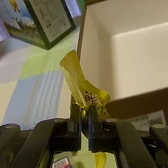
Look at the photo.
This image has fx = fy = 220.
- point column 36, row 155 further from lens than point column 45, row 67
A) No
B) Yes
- A)
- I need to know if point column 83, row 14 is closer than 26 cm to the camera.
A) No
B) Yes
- A)
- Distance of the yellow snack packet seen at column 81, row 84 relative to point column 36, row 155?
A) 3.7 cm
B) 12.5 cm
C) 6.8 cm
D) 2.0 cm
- C)
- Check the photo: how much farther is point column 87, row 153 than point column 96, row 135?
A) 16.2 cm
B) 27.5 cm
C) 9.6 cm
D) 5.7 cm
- B)
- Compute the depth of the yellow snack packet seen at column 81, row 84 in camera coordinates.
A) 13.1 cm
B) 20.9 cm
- A)
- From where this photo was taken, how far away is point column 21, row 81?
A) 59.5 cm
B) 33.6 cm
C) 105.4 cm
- A)
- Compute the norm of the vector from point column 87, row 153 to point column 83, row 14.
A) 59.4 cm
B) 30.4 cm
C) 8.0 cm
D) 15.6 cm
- B)
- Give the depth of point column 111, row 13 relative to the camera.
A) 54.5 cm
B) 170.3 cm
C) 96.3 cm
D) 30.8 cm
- A)
